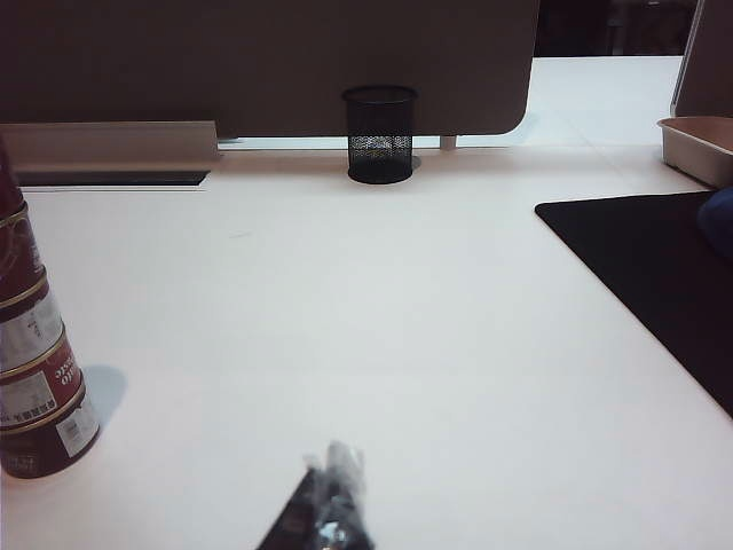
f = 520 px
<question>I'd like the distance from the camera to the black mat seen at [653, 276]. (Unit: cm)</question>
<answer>It's 44.4 cm away.</answer>
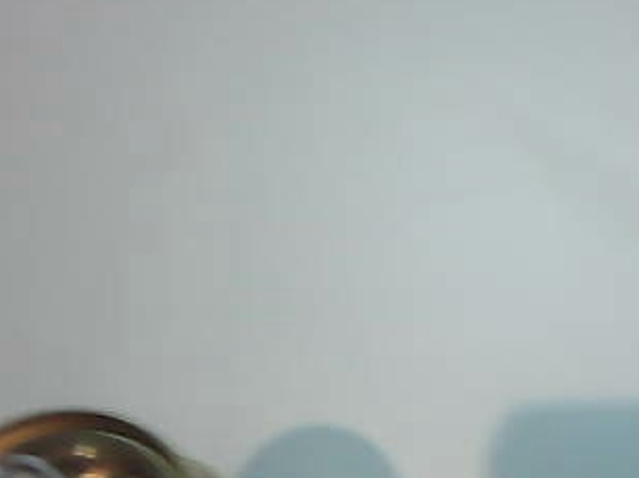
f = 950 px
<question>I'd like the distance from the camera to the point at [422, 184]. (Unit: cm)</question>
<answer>It's 33.2 cm away.</answer>
